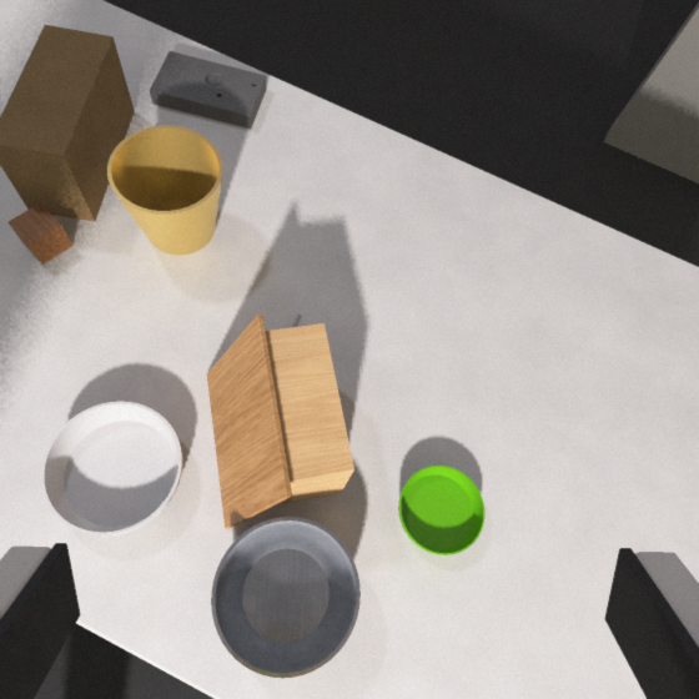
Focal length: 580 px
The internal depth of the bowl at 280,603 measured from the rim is 4 centimetres.
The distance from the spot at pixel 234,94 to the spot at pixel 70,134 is 18 centimetres.
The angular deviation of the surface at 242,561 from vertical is 31°.
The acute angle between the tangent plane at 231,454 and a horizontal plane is 65°.
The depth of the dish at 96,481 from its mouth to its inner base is 2 centimetres.
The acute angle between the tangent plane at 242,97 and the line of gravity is 90°.
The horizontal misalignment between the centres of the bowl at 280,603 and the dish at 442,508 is 13 centimetres.
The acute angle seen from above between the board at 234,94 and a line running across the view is 12°.
